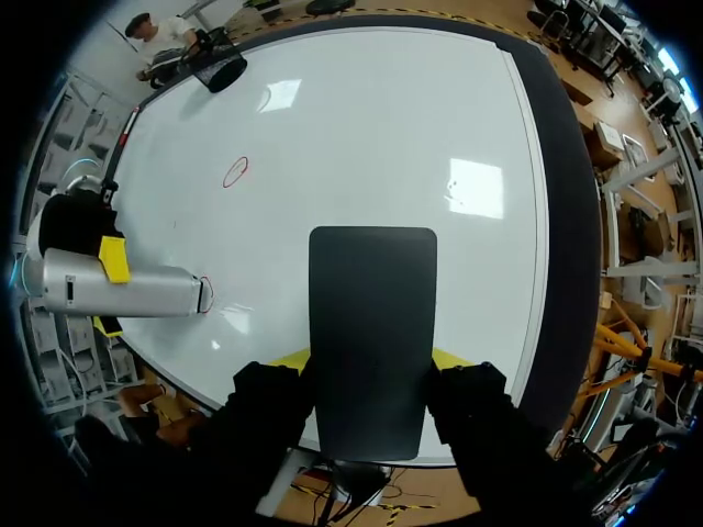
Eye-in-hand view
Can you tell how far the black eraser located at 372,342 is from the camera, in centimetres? about 8.8 cm
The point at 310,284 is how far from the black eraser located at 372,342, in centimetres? about 3.3 cm
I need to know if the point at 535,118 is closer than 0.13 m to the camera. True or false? false
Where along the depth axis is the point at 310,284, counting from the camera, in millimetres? about 89 mm
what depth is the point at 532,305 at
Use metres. about 0.180 m
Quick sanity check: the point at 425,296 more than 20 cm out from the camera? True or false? false
